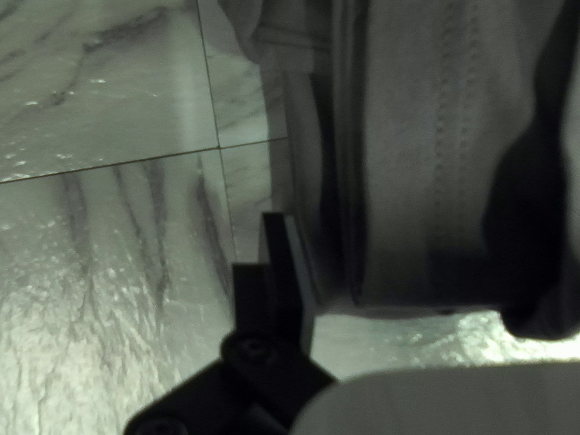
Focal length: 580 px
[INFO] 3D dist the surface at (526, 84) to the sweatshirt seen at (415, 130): 3 centimetres
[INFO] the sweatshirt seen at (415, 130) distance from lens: 15 centimetres
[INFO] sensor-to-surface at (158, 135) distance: 18 centimetres
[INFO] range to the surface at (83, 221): 17 centimetres
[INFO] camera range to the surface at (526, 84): 15 centimetres
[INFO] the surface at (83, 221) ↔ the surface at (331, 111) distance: 8 centimetres
